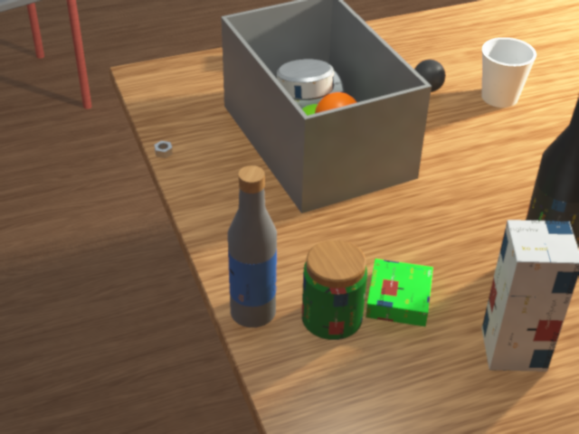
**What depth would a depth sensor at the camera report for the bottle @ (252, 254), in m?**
The camera depth at the bottle @ (252, 254) is 1.1 m.

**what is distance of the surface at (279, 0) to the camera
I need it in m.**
In camera coordinates, the surface at (279, 0) has a depth of 3.7 m.

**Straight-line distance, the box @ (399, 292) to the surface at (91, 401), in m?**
The box @ (399, 292) and the surface at (91, 401) are 1.2 m apart.

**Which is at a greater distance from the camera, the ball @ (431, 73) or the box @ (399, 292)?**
Looking at the ball @ (431, 73) and the box @ (399, 292), the one further back is the ball.

